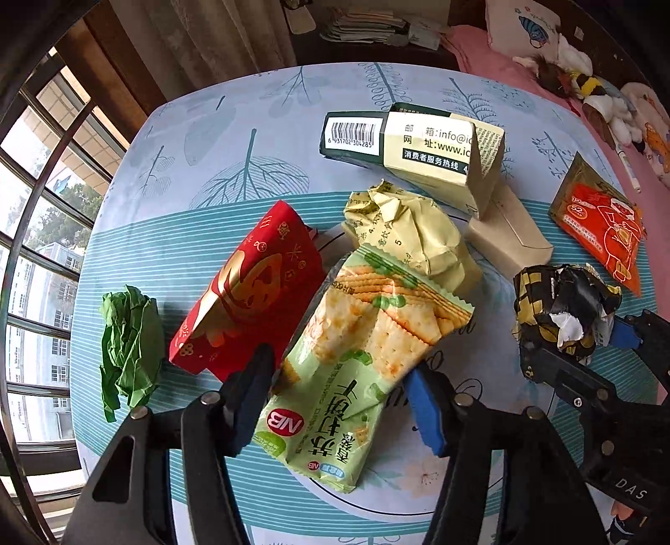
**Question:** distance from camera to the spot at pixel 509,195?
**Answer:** I'd say 130 millimeters.

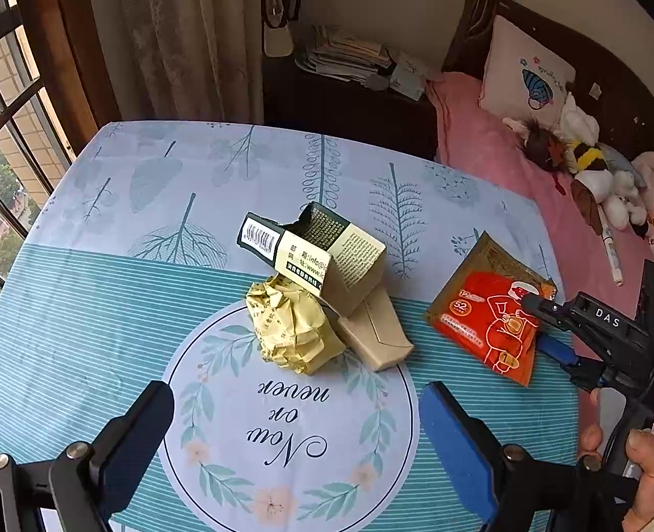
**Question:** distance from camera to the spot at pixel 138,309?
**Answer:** I'd say 231 millimeters.

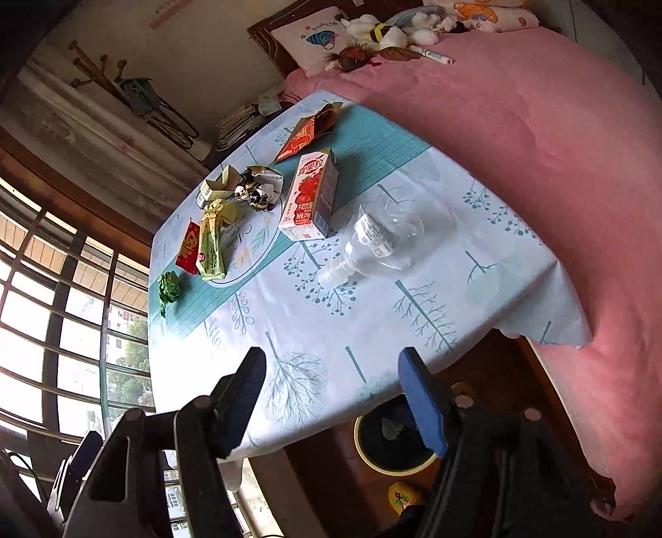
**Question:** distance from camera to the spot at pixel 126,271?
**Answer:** I'd say 742 millimeters.

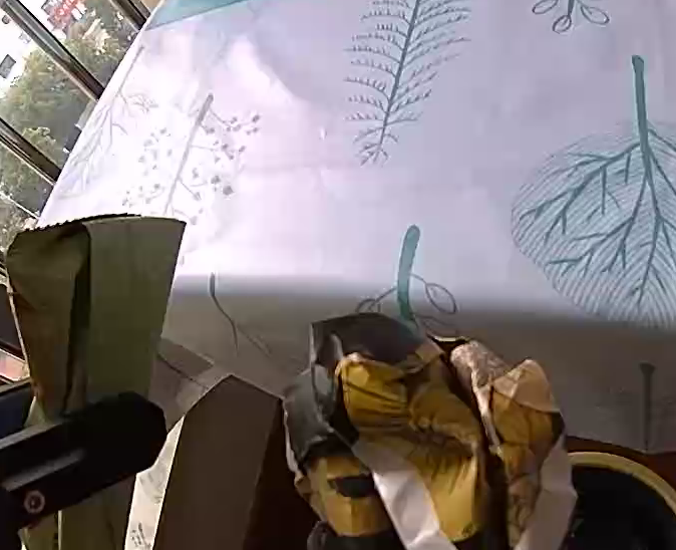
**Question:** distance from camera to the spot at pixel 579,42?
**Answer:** I'd say 250 millimeters.

